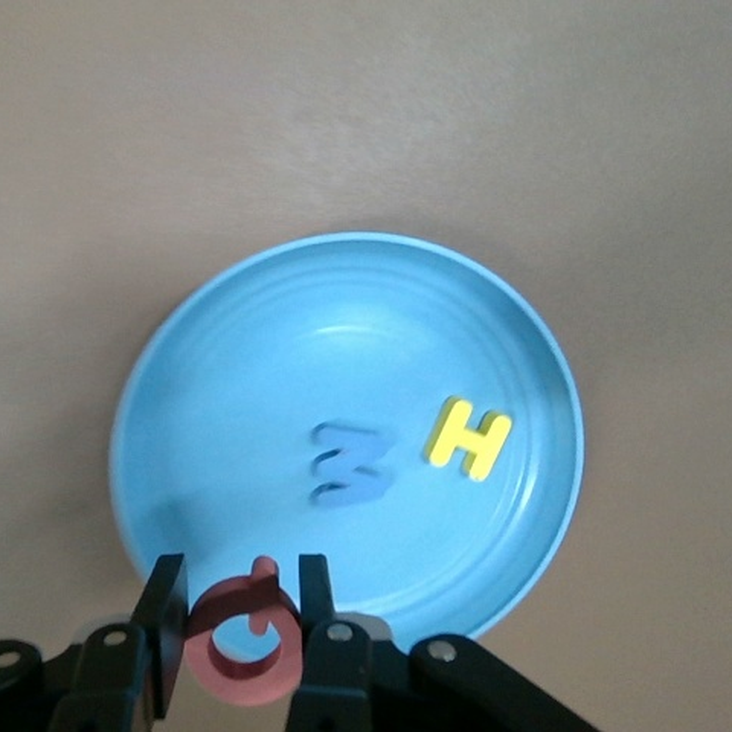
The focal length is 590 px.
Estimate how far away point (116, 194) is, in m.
0.24
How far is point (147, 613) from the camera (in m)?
0.13
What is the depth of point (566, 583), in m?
0.29
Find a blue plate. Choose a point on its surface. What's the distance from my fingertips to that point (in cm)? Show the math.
Where the fingertips would meet: at (242, 583), depth ≈ 16.4 cm
Blue plate: at (293, 423), depth ≈ 25.9 cm
Ahead = object depth − fingertip depth = 25.9 − 16.4 = 9.5 cm
Right of the fingertips ≈ 1.6 cm
Down from the fingertips ≈ -3.6 cm
Straight-line distance = √(ahead² + right² + down²) = √(9.5² + 1.6² + (-3.6)²) = 10.3 cm
